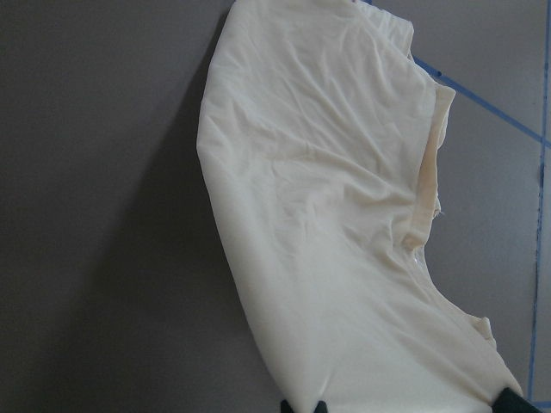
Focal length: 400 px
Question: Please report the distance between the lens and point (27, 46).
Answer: 26.3 centimetres

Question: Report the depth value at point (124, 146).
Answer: 29.2 centimetres

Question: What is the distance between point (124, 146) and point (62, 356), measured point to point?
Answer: 14.9 centimetres

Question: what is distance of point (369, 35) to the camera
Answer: 39.9 centimetres

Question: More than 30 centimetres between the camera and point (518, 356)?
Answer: Yes

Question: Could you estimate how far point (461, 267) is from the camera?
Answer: 49.7 centimetres

